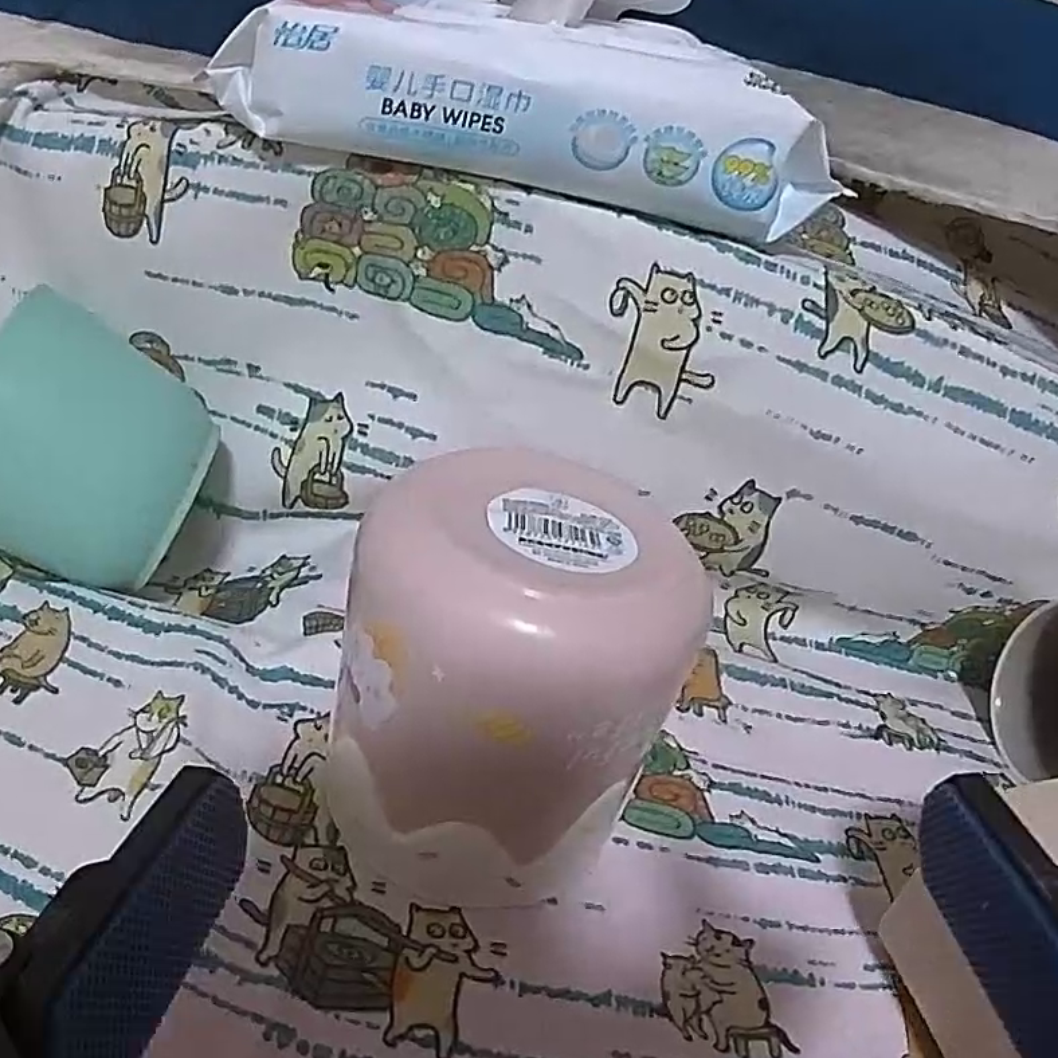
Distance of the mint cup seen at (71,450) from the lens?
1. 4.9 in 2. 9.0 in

2.

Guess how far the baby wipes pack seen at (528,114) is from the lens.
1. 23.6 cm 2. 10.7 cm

1.

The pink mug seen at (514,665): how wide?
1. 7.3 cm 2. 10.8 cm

1.

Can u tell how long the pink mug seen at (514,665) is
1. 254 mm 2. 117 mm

2.

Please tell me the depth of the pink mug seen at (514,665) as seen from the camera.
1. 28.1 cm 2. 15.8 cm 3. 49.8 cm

2.

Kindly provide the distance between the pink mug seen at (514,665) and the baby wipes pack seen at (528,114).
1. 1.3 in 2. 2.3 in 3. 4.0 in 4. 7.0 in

4.

